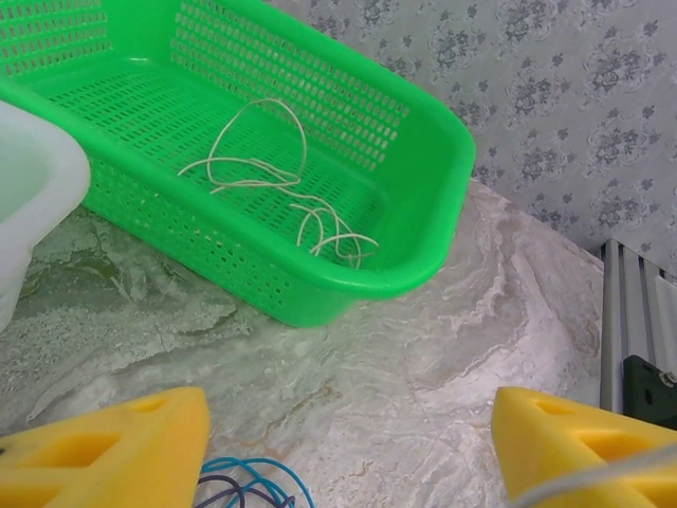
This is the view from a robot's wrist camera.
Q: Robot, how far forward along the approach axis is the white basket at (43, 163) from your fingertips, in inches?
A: 3.9 inches from the fingertips.
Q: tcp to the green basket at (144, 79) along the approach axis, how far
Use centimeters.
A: I'd say 36.1 centimeters.
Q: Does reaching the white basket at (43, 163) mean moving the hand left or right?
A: left
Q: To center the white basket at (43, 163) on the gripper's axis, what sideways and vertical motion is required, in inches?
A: The gripper should go 5.0 inches to the left and 1.3 inches up.
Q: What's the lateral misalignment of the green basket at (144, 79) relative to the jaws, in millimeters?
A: 198 millimeters to the left or so.
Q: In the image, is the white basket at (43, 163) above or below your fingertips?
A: The white basket at (43, 163) appears above the fingertips in the image.
